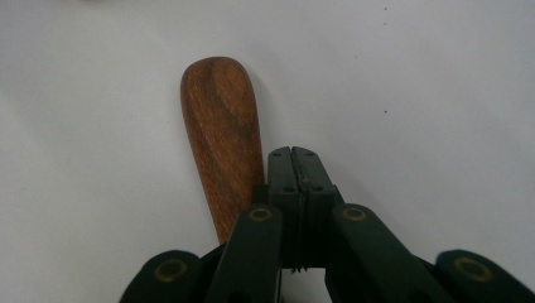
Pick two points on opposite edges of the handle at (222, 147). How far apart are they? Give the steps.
Real span ≈ 2.2 cm
Endpoints: (195, 155), (258, 139)
Span in the image = √((258 − 195)² + (155 − 139)²) = 65 px
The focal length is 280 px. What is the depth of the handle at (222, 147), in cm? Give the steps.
Distance = focal length × real span ÷ span in the image = 280 × 2.2 ÷ 65 = 9.5 cm
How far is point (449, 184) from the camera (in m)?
0.129
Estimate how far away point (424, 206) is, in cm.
12.7
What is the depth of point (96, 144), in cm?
12.5
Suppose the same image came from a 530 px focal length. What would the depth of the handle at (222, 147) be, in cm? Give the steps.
Distance = focal length × real span ÷ span in the image = 530 × 2.2 ÷ 65 = 17.9 cm
